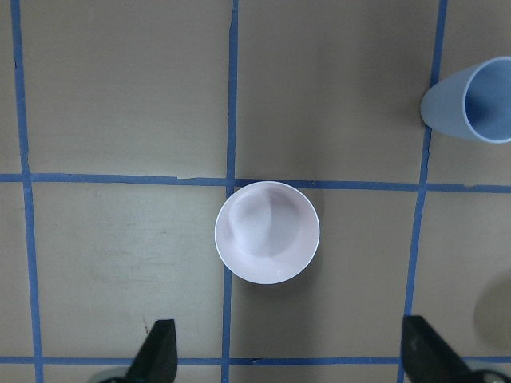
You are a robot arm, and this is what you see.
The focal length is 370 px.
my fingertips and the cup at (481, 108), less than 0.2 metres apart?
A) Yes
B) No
B)
